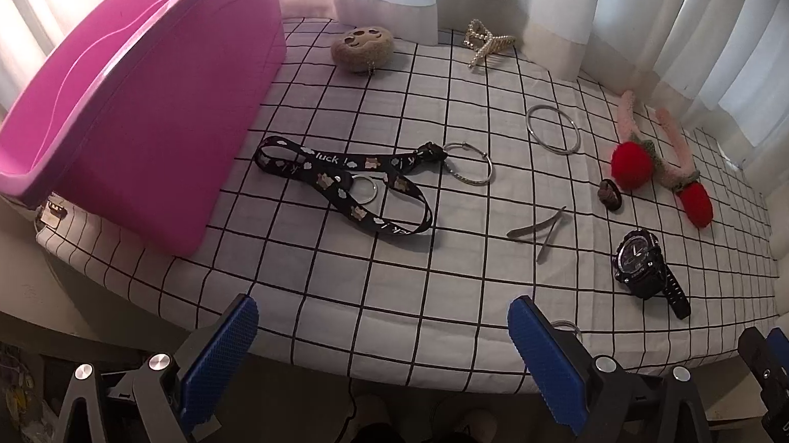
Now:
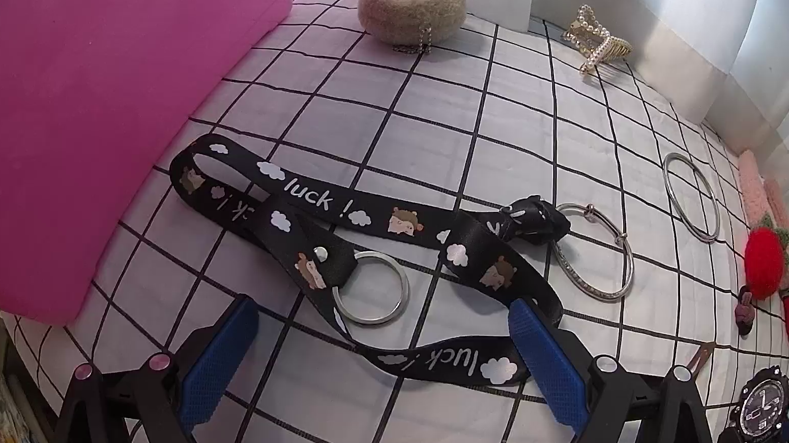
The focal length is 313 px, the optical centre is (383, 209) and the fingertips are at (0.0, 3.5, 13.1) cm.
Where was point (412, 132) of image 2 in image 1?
[370, 121]
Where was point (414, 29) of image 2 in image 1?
[364, 63]
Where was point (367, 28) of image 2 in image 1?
[337, 63]
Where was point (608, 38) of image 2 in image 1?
[489, 39]
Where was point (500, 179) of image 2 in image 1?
[415, 137]
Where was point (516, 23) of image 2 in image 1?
[428, 41]
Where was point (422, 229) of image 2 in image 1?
[380, 164]
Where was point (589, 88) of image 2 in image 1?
[475, 75]
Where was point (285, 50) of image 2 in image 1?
[291, 83]
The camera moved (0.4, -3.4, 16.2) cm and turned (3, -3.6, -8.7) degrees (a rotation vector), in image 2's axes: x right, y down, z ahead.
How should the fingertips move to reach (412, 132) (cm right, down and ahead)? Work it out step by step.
Same point in image 1: (370, 121)
Lens distortion: too large to triangulate
Depth ≈ 15.3 cm
Right of the camera = (x − centre x) × depth ÷ focal length = (412 − 383) × 15.3 ÷ 313 = 1.4 cm
Down from the camera = (y − centre y) × depth ÷ focal length = (132 − 209) × 15.3 ÷ 313 = -3.8 cm
Offset = (right, down, depth) − fingertips = (1.4, -3.8, 15.3) − (0.0, 3.5, 13.1) = (1.4, -7.3, 2.2) cm
Would the fingertips close on that exact spot? no
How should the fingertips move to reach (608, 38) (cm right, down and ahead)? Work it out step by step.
Same point in image 1: (489, 39)
Lens distortion: too large to triangulate
Depth ≈ 17.5 cm
Right of the camera ≈ 18.2 cm
Down from the camera ≈ -13.9 cm
Offset = (right, down, depth) − fingertips = (18.2, -13.9, 17.5) − (0.0, 3.5, 13.1) = (18.2, -17.4, 4.4) cm
Would the fingertips close on that exact spot? no
